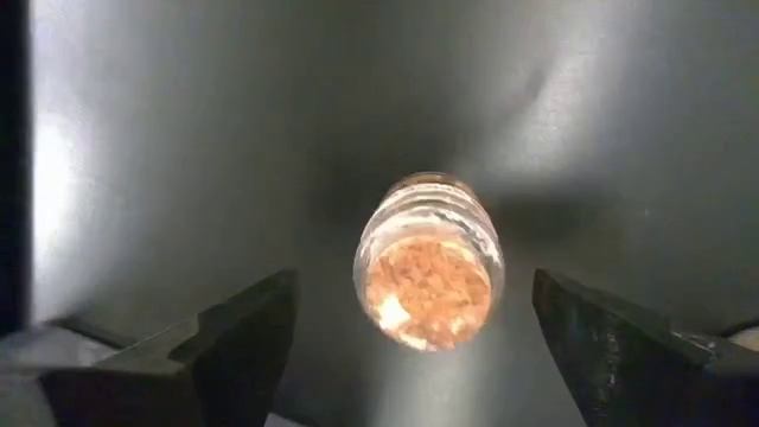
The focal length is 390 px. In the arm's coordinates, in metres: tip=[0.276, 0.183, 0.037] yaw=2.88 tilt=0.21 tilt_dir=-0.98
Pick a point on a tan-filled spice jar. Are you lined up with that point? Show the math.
Tan-filled spice jar: pixel (428, 262)
Where the gripper would land: (418, 284)
Gap right in the image ≈ 0.004 m
Gap up in the image ≈ 0.013 m
Image right, in the arm's axes = (cos(yaw), sin(yaw)) = (cos(2.88), sin(2.88)) = (-0.966, 0.259)
Image up, in the arm's axes = (-sin(yaw), cos(yaw)) = (-0.259, -0.966)
Move = gap right * image right + gap up * image up = 0.004 * (-0.966, 0.259) + 0.013 * (-0.259, -0.966) = (-0.007, -0.012) m
Goal = tip + move = (0.276, 0.183) + (-0.007, -0.012) = (0.269, 0.171) m
Distance to move = sqrt((-0.007)^2 + (-0.012)^2) = 0.014 m
Lined up (within 0.02 m)? 0.014 < 0.02, so yes
